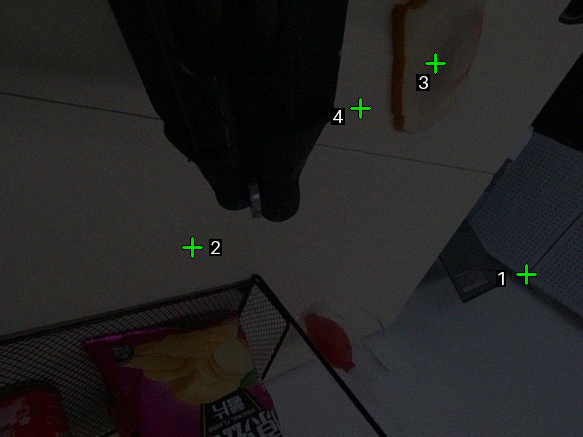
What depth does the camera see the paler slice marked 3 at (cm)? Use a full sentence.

Measured from the camera, the paler slice marked 3 is 32.2cm away.

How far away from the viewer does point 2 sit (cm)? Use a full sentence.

The distance from the camera to point 2 comes out to 29.3cm.

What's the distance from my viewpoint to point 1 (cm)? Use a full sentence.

Point 1 lies at roughly 147.7cm from the camera.

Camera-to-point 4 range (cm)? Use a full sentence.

Seen from the camera, point 4 lies at a depth of 31.4cm.

